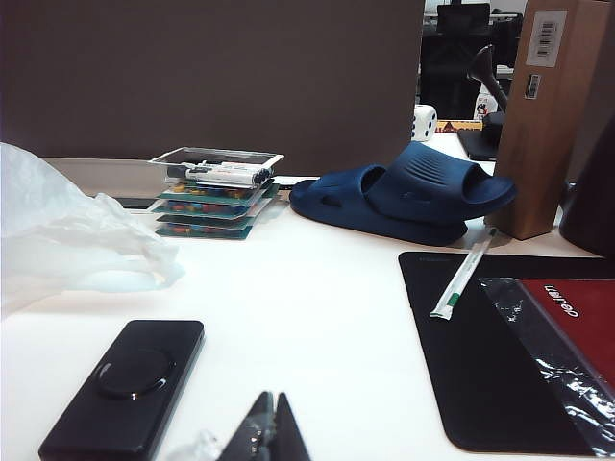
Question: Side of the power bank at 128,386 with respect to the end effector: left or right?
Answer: left

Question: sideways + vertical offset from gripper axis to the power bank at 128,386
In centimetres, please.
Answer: left 12.7 centimetres, down 18.0 centimetres

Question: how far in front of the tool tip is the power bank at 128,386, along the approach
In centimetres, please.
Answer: about 14.5 centimetres

